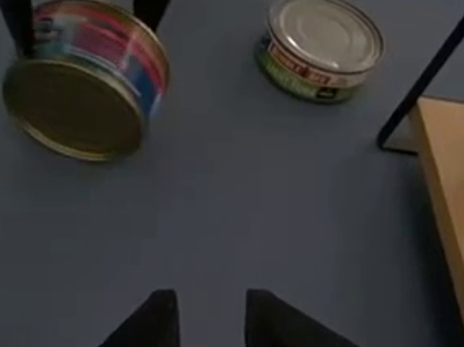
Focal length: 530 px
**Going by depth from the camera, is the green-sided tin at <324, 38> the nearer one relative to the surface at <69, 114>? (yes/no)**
No

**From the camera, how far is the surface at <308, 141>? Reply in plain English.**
0.375 m, roughly.

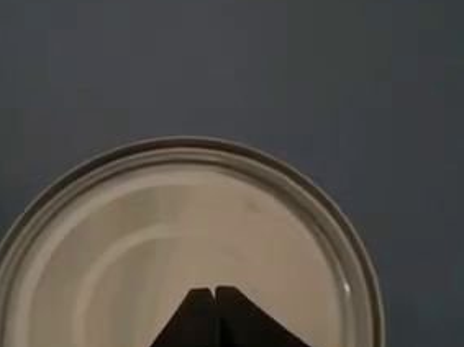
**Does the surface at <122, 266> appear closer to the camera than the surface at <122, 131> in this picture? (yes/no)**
Yes

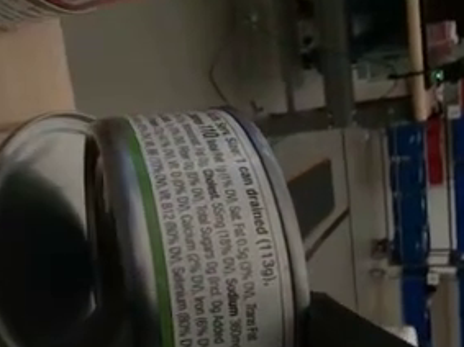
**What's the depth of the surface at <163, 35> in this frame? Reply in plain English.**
The surface at <163, 35> sits about 1.967 m away.

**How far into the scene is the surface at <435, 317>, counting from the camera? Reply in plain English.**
Somewhere near 4.654 m.

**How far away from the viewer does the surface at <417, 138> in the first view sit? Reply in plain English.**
Depth: 0.350 m.

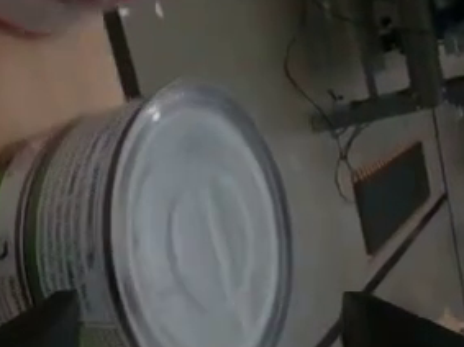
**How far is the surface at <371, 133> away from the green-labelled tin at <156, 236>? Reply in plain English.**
Best guess: 3.003 m.

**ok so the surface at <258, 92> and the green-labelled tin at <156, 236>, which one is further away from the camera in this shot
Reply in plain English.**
The surface at <258, 92>, by depth.

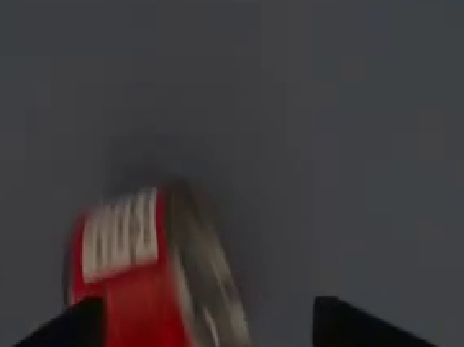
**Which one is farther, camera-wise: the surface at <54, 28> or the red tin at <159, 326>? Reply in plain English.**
Looks like the surface at <54, 28>.

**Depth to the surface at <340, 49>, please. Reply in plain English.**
Close to 0.187 m.

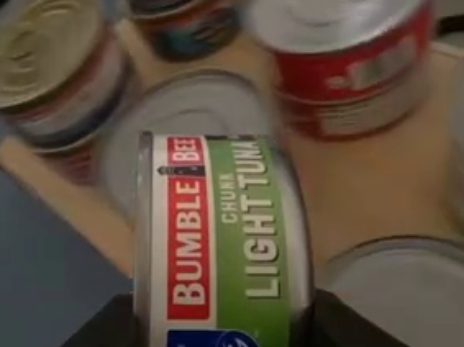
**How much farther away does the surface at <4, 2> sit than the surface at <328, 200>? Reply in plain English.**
It's 0.286 m deeper.

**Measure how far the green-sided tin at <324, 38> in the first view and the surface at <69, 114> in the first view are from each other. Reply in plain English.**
Just about 0.197 m.

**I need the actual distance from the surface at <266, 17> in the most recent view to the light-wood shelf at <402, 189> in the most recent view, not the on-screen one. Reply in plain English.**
Looks like 0.102 m.

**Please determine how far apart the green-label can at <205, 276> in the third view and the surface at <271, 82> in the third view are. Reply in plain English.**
Somewhere around 2.881 m.

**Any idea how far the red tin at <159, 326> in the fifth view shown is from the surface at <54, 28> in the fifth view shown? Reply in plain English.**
It's about 0.112 m.

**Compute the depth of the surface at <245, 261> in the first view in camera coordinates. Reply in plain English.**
I'd say 0.304 m.

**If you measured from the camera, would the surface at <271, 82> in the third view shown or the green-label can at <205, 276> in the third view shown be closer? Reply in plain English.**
The green-label can at <205, 276> in the third view shown is in front.

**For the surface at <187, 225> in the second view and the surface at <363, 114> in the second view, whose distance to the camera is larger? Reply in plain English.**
The surface at <363, 114> in the second view is the farther one.

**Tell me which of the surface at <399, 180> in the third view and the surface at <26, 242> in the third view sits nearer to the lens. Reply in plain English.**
The surface at <26, 242> in the third view is in front.

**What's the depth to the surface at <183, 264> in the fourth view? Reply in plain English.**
Maybe 0.124 m.

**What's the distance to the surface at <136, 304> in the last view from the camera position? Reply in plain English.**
Around 0.093 m.

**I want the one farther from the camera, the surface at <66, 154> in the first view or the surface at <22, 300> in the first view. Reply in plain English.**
The surface at <66, 154> in the first view is deeper.

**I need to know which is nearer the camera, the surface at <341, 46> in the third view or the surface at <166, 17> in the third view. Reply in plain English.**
Should be the surface at <166, 17> in the third view.

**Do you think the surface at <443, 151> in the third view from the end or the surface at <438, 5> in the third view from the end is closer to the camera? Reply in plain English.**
The surface at <438, 5> in the third view from the end is in front.

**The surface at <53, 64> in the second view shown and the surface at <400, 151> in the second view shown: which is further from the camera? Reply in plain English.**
The surface at <53, 64> in the second view shown is further.

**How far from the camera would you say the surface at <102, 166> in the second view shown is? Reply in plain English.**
It's 0.123 m away.

